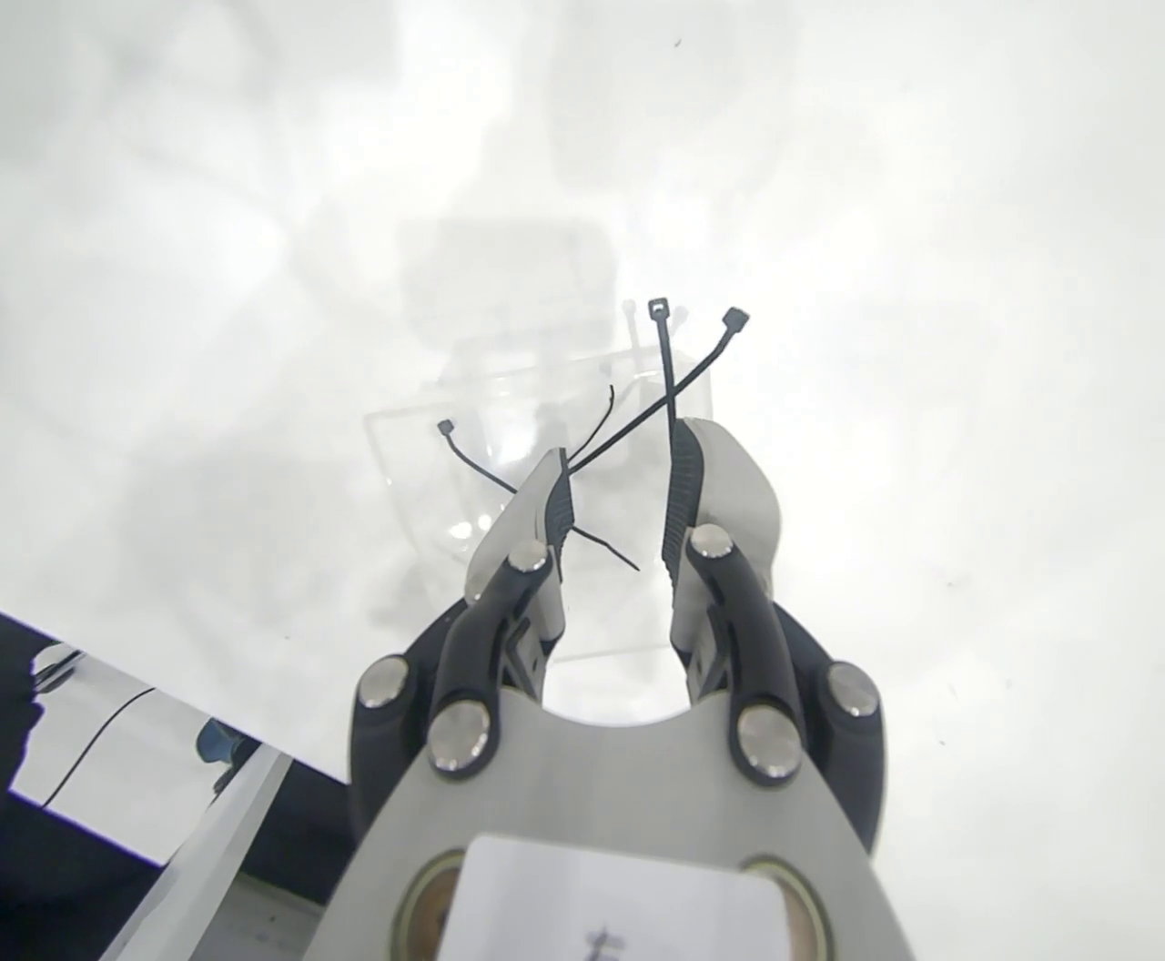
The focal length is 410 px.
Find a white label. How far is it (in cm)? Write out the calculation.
Pixel: (528, 899)
Edges: (455, 898), (782, 898)
Size in pixels = 782 - 455 = 327 px
Actual size ~ 3.5 cm
Distance = focal length * actual size / size in pixels = 410 * 3.5 / 327 = 4.4 cm
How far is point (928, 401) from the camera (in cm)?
15.6
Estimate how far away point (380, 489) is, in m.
0.156
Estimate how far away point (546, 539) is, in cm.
9.5
